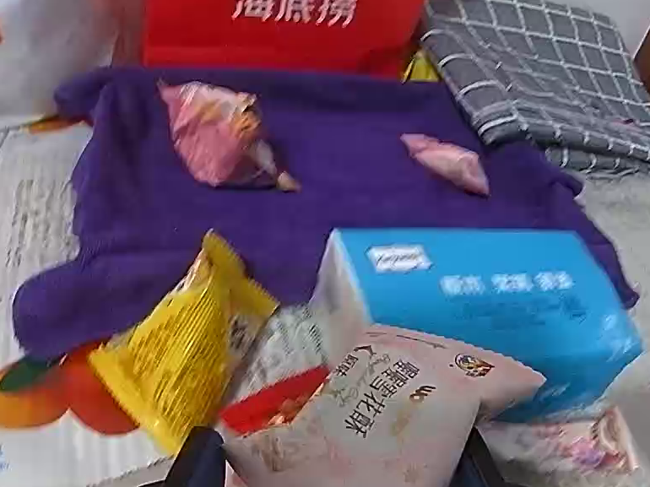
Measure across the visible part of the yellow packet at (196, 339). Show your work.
Real size: about 8.3 cm
Edges: (127, 412), (253, 281)
Apparent size = sqrt((253 - 127)^2 + (412 - 281)^2) = 182 px
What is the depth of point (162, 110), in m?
0.35
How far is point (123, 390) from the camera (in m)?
0.21
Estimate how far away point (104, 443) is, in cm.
20.3
